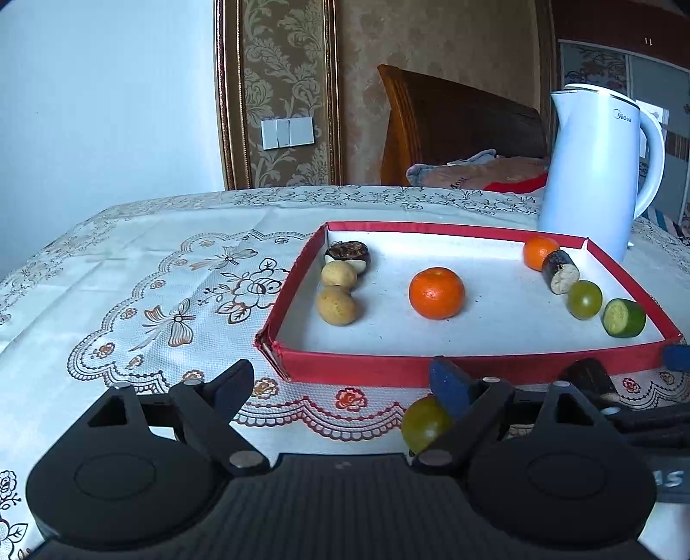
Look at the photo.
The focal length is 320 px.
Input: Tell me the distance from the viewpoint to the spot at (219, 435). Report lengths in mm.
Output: About 67 millimetres.
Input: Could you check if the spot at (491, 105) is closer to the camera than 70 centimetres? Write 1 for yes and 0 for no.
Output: 0
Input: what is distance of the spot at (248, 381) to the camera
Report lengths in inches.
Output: About 4.8 inches.
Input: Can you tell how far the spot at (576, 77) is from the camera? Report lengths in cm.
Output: About 217.7 centimetres.
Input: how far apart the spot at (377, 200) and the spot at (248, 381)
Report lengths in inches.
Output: About 18.1 inches.
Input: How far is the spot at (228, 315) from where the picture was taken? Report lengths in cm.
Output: About 25.4 centimetres.
